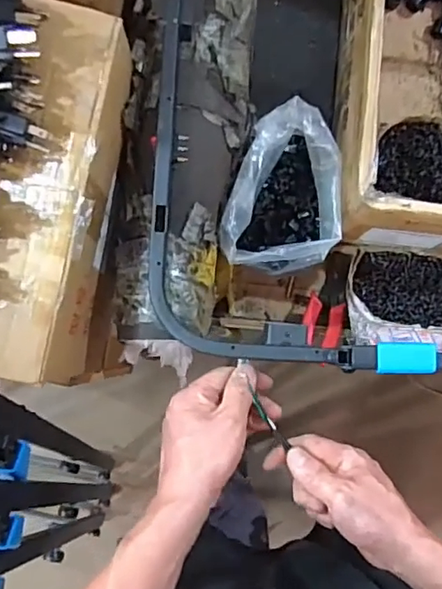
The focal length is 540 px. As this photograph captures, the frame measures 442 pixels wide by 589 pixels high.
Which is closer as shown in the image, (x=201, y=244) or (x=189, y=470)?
(x=189, y=470)

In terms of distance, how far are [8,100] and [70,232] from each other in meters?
0.12

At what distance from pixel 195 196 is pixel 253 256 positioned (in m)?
0.10

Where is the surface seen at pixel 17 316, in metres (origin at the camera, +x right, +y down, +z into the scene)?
(-0.173, 0.019, 0.472)

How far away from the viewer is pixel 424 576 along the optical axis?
44.2 cm

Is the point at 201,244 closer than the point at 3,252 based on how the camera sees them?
No

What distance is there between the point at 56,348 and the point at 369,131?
1.277ft

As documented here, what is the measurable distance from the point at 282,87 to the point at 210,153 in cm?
25.6

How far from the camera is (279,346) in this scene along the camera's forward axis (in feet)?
1.70

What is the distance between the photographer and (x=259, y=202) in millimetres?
677

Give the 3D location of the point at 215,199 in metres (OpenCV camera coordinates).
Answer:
(-0.004, -0.105, 0.603)

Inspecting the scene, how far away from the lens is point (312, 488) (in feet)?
1.63

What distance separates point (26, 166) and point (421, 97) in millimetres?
559

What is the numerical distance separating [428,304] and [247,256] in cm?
27.5

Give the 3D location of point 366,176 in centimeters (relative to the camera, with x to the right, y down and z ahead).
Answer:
(15.6, -12.5, 57.4)

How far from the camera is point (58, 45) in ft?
1.64

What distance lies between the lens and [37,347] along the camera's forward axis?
1.539 ft

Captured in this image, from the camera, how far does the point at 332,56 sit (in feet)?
2.55

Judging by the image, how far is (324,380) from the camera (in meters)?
1.34

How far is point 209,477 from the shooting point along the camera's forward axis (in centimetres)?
45.9
